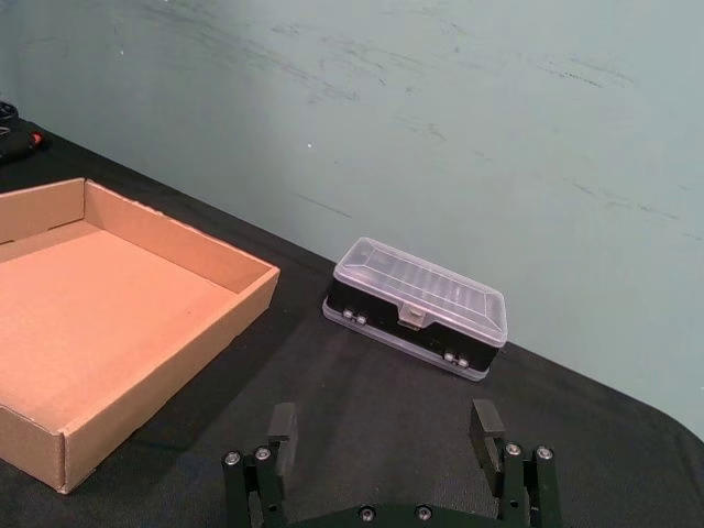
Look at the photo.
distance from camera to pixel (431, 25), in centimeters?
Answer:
Maybe 60.6 cm.
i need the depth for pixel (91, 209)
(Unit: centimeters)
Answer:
Roughly 38.7 cm from the viewpoint.
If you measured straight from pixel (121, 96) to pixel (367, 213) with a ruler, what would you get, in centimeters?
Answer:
53.3 cm or so.
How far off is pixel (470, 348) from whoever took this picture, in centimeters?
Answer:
Close to 36.3 cm.
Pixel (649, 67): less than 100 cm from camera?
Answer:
Yes
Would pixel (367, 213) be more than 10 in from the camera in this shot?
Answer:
Yes
